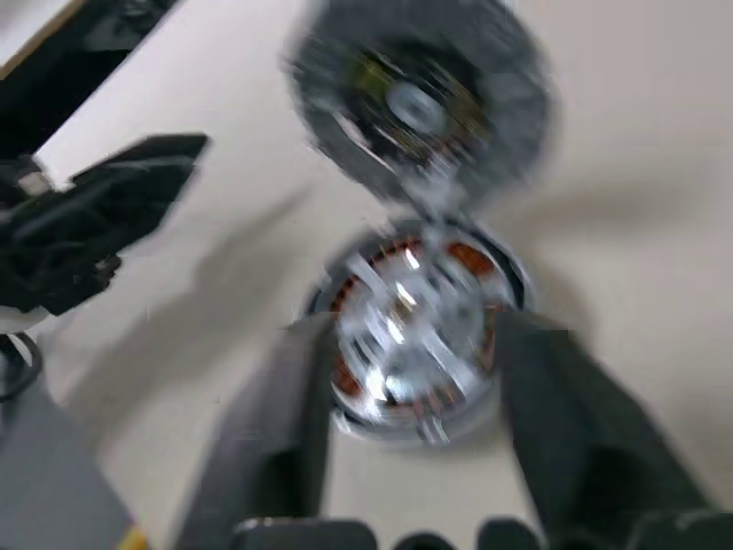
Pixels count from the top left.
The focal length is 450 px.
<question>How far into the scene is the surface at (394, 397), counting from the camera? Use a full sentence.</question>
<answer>In this image, the depth of the surface at (394, 397) is roughly 6.3 inches.</answer>
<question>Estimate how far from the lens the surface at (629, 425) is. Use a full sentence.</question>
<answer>Measured from the camera, the surface at (629, 425) is 2.6 inches away.</answer>
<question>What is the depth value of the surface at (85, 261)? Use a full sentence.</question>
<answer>From the lens, the surface at (85, 261) is about 8.5 inches away.</answer>
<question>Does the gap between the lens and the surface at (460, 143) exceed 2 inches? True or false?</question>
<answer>True.</answer>
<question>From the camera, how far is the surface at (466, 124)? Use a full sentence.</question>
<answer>Measured from the camera, the surface at (466, 124) is 5.8 inches away.</answer>
